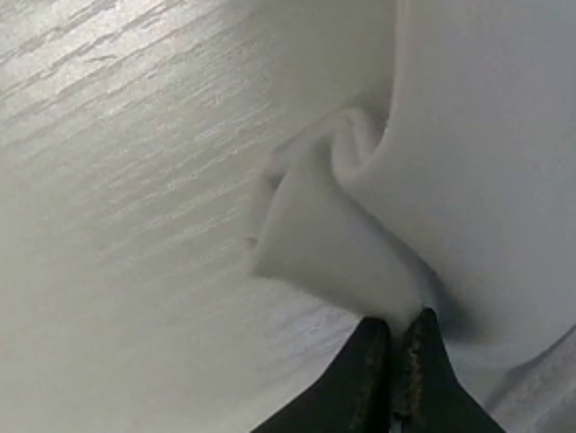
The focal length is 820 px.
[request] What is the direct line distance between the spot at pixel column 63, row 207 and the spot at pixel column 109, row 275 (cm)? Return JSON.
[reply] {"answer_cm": 1.5}
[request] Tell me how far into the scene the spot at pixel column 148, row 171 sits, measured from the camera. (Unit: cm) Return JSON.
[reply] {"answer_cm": 14.8}
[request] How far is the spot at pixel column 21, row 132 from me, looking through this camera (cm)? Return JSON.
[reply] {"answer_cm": 14.7}
